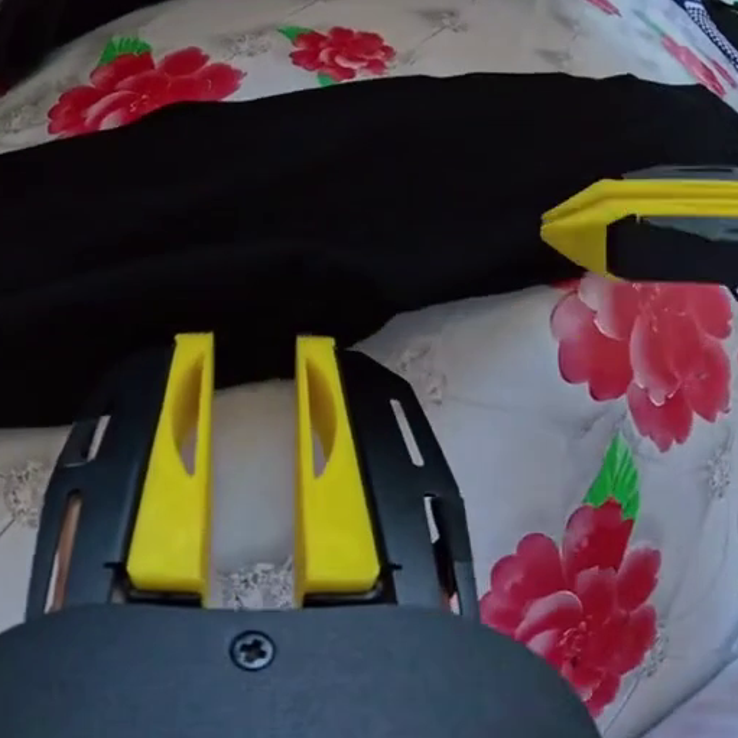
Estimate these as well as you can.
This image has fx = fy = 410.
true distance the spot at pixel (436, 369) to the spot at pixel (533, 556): 12.1 cm.
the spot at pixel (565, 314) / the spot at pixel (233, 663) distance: 26.4 cm.
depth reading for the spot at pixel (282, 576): 18.6 cm.
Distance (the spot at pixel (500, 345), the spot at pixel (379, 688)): 21.3 cm.
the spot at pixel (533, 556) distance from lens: 21.6 cm.
